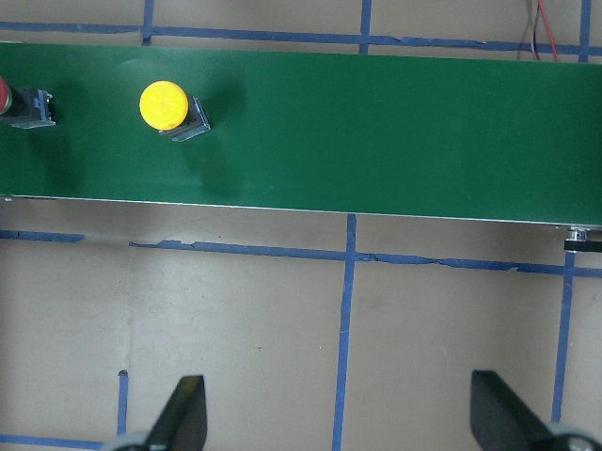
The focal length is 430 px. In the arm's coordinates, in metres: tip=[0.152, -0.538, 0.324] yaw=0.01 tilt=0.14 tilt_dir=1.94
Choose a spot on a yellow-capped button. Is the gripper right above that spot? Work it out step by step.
Yellow-capped button: pixel (163, 102)
Where the gripper would land: (330, 289)
Offset right in the image ≈ -0.133 m
Offset up in the image ≈ 0.167 m
Image right, in the arm's axes = (cos(yaw), sin(yaw)) = (cos(0.01), sin(0.01)) = (1.000, 0.010)
Image up, in the arm's axes = (-sin(yaw), cos(yaw)) = (-0.010, 1.000)
Move = offset right × image right + offset up × image up = -0.133 × (1.000, 0.010) + 0.167 × (-0.010, 1.000) = (-0.135, 0.166) m
Target = tip + move = (0.152, -0.538) + (-0.135, 0.166) = (0.017, -0.372) m
Length of the move = √((-0.135)² + 0.166²) = 0.214 m
Lined up (within 0.02 m)? 0.214 ≥ 0.02, so no
